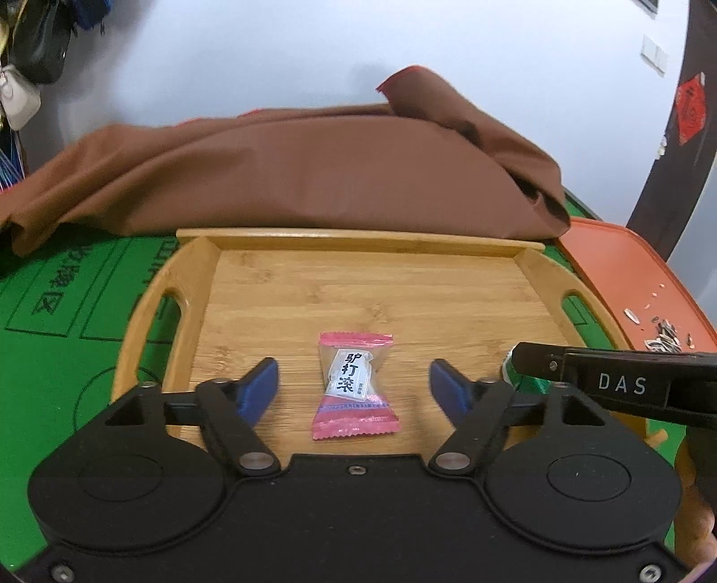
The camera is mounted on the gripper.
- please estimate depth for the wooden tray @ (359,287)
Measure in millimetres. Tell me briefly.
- Approximately 268 mm.
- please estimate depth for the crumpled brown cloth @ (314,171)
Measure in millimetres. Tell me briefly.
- Approximately 328 mm.
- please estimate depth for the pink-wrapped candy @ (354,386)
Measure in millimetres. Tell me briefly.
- Approximately 173 mm.
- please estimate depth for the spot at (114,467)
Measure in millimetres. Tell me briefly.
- Approximately 47 mm.
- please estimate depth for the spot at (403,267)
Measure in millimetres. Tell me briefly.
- Approximately 295 mm.
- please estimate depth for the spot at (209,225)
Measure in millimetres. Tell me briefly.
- Approximately 296 mm.
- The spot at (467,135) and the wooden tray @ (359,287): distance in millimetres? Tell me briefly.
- Around 365 mm, point to point.
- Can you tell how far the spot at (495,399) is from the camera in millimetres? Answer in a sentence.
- That's 86 mm.
